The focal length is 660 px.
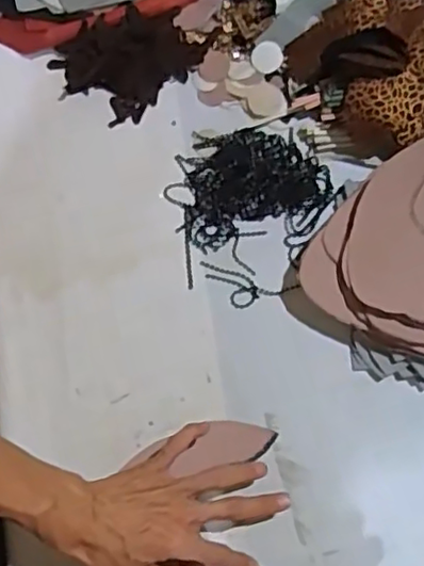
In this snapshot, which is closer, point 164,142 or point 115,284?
point 115,284

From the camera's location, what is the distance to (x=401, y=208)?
2.056 ft

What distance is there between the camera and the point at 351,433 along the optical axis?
62.6 cm

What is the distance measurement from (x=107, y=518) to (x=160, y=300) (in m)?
0.232

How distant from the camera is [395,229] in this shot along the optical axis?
62.4 cm

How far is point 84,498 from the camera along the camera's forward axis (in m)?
0.498

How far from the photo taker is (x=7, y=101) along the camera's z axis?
76.5cm

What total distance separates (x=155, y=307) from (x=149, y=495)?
197 millimetres

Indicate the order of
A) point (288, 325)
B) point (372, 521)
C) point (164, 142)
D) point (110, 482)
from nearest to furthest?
point (110, 482) < point (372, 521) < point (288, 325) < point (164, 142)

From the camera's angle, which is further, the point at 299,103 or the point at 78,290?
the point at 299,103

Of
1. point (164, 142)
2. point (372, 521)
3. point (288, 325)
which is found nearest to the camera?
point (372, 521)

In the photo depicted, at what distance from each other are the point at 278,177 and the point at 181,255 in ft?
0.446

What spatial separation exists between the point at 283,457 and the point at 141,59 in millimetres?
468

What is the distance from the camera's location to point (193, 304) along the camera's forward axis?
0.671m

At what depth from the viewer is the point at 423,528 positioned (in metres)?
0.594

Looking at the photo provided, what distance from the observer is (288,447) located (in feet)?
2.034

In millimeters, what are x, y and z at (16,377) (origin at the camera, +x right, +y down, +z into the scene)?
(-191, 93, 643)

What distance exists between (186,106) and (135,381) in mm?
325

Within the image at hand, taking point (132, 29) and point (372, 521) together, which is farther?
point (132, 29)

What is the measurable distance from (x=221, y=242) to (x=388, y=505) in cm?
30.6

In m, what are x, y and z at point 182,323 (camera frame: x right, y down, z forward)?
(-0.029, 0.041, 0.662)

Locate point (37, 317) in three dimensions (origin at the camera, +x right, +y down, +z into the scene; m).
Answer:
(-0.175, 0.034, 0.661)

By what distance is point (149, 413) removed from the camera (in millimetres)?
633
